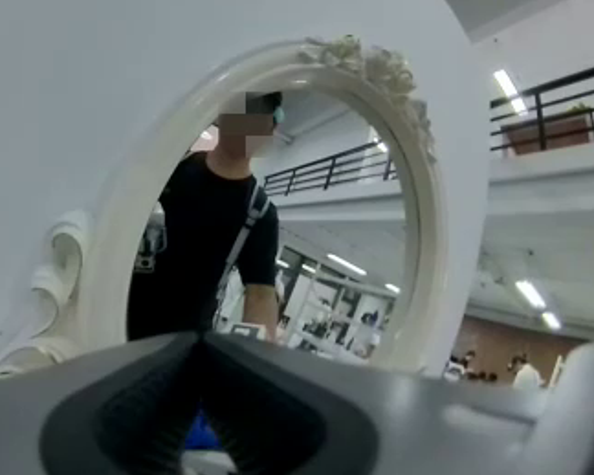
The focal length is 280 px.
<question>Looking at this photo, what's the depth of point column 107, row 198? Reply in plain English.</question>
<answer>That's 8.9 inches.</answer>
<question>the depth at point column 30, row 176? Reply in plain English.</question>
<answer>I'd say 7.3 inches.</answer>
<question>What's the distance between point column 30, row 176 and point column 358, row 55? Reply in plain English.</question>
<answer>Close to 18.0 inches.</answer>
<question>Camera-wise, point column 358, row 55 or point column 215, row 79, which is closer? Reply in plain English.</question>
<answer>Point column 215, row 79, it seems.</answer>
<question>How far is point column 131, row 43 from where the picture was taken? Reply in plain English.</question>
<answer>Roughly 8.9 inches.</answer>
